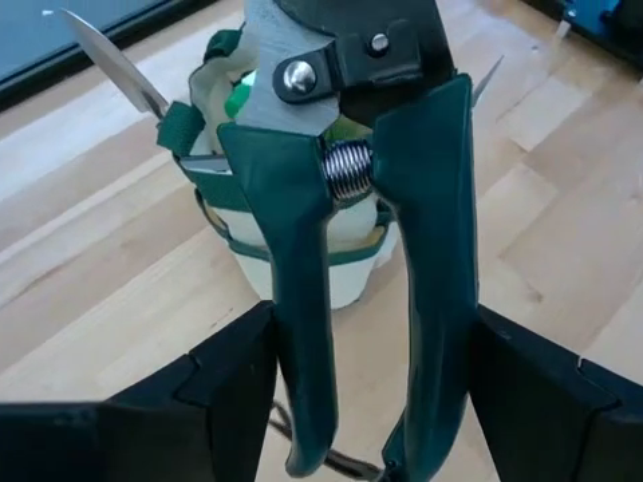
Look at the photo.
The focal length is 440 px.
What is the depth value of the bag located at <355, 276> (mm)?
264
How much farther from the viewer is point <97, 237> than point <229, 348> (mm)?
285
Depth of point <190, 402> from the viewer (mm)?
59
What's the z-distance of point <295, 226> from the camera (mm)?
92
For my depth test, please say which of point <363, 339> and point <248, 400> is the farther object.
point <363, 339>
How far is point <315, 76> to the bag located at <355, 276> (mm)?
188
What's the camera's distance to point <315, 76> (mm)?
85
